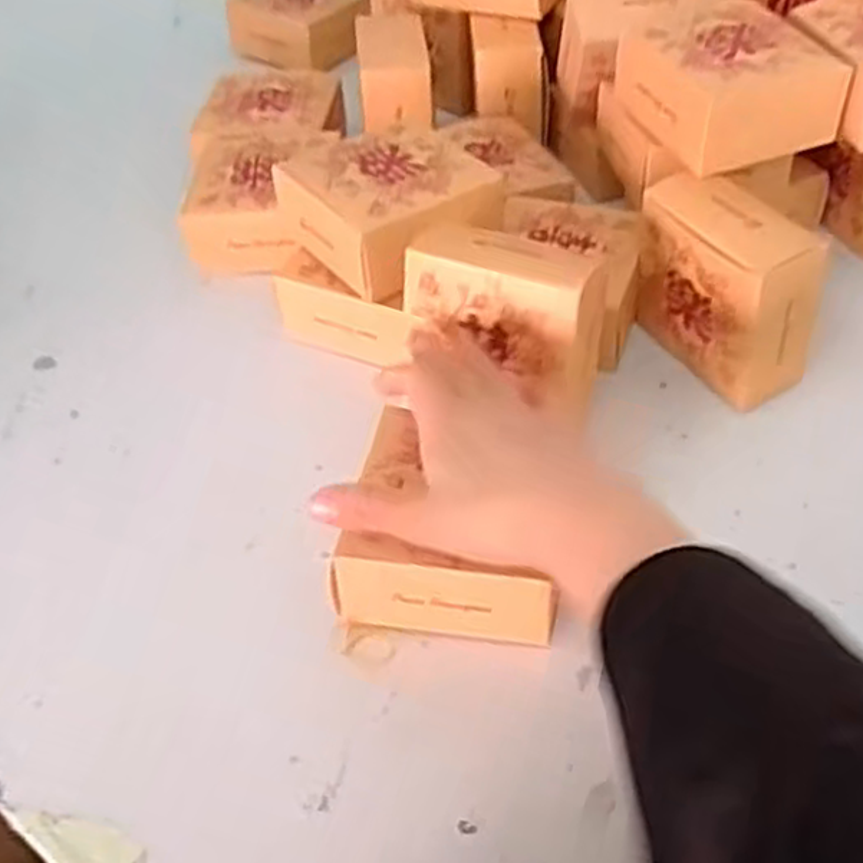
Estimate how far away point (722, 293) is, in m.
0.564
